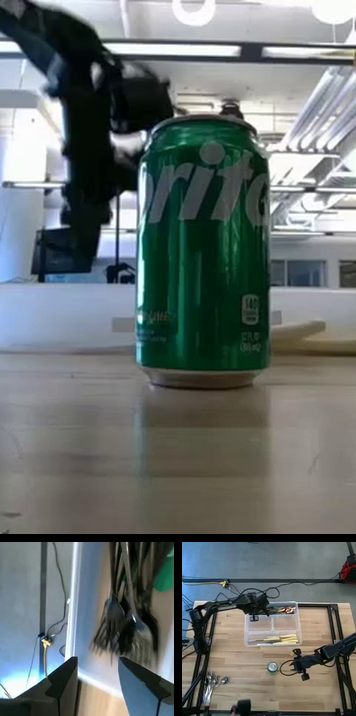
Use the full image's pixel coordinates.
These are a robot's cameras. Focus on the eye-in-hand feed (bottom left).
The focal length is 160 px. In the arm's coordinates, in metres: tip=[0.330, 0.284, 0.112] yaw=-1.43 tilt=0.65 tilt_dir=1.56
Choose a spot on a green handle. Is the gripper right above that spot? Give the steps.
Green handle: pixel (170, 567)
Going straight down, the gripper lands at: (149, 631)
Gap right in the image ≈ 0.013 m
Gap up in the image ≈ 0.070 m
Image right, in the arm's axes = (cos(yaw), sin(yaw)) = (cos(-1.43), sin(-1.43)) = (0.140, -0.990)
Image up, in the arm's axes = (-sin(yaw), cos(yaw)) = (0.990, 0.140)
Move = gap right × image right + gap up × image up = 0.013 × (0.140, -0.990) + 0.070 × (0.990, 0.140) = (0.071, -0.003) m
Goal = tip + move = (0.330, 0.284) + (0.071, -0.003) = (0.401, 0.281) m
Length of the move = √(0.071² + (-0.003)²) = 0.071 m
Lined up (within 0.02 m)? 0.071 ≥ 0.02, so no
